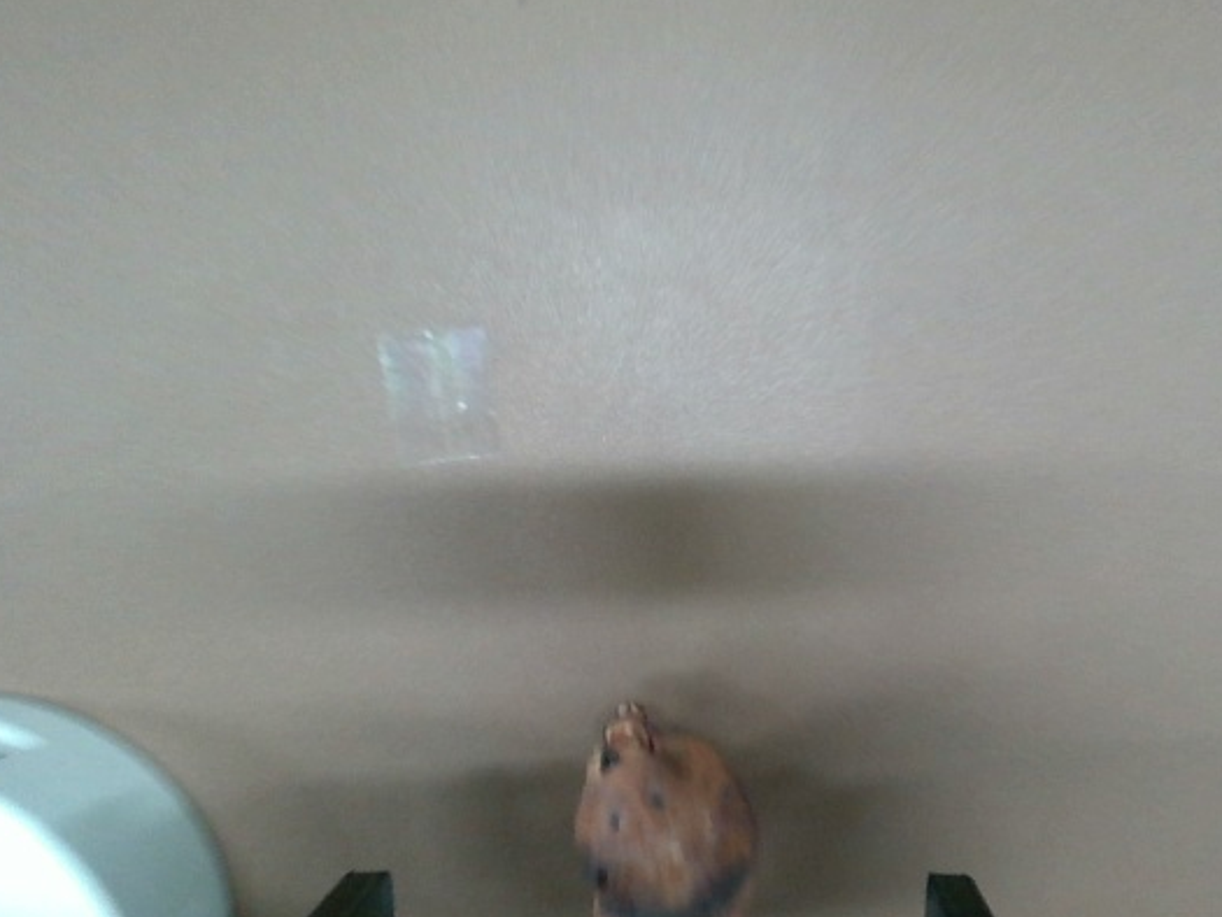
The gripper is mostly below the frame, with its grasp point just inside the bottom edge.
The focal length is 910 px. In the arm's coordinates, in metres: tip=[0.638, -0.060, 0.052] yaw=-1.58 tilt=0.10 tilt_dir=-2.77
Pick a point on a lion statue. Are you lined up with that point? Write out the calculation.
Lion statue: at (662, 906)
Where the gripper would land: (663, 895)
Gap right in the picture ≈ 0.001 m
Gap up in the picture ≈ 0.006 m
Picture right, in the arm's axes = (cos(yaw), sin(yaw)) = (cos(-1.58), sin(-1.58)) = (-0.009, -1.000)
Picture up, in the arm's axes = (-sin(yaw), cos(yaw)) = (1.000, -0.009)
Move = gap right × picture right + gap up × picture up = 0.001 × (-0.009, -1.000) + 0.006 × (1.000, -0.009) = (0.006, -0.001) m
Target = tip + move = (0.638, -0.060) + (0.006, -0.001) = (0.644, -0.061) m
Distance to move = √(0.006² + (-0.001)²) = 0.006 m
Lined up (within 0.02 m)? 0.006 < 0.02, so yes
